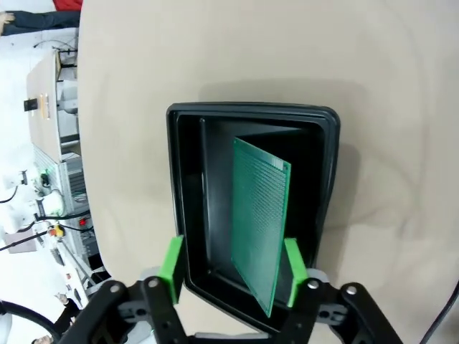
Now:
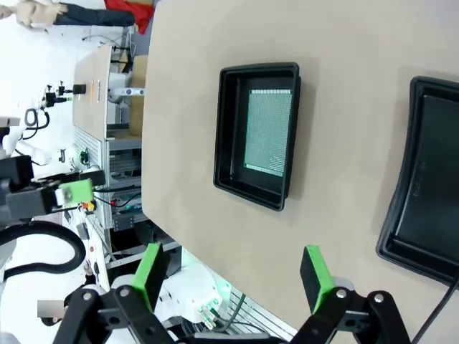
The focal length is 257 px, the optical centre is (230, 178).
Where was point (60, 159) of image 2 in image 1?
[23, 182]
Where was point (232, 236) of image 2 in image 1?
[221, 334]
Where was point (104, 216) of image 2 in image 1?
[74, 242]
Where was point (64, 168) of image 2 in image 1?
[29, 191]
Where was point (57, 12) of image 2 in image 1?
[3, 22]
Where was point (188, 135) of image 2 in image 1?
[137, 196]
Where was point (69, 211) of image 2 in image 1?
[41, 236]
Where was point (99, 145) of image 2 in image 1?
[56, 168]
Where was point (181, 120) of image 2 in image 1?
[125, 172]
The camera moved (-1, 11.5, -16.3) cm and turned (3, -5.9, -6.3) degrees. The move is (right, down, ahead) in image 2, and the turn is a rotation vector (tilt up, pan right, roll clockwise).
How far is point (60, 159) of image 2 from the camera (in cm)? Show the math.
Match in image 1: (23, 182)
Lens distortion: too large to triangulate
Depth by eye ≈ 196.5 cm
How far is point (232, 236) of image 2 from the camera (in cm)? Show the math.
Match in image 1: (221, 334)
Lens distortion: too large to triangulate
Depth by eye ≈ 44.5 cm
